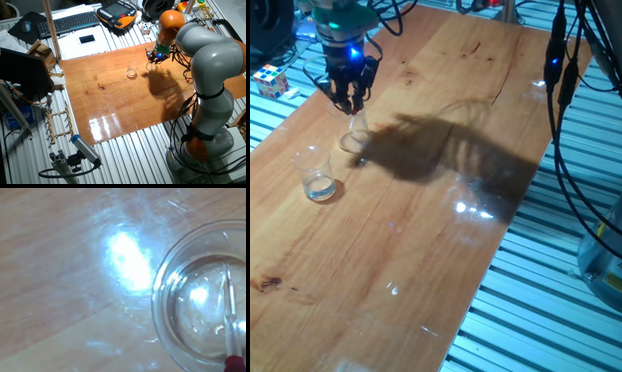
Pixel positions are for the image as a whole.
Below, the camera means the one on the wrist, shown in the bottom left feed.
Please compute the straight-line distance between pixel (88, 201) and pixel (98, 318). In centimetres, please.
8.1 cm
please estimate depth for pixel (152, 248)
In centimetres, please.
33.1 cm
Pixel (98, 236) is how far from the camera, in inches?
13.2 in
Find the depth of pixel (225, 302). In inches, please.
12.6 in
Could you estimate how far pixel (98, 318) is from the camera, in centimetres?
33.3 cm
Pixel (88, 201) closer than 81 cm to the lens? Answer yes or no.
yes
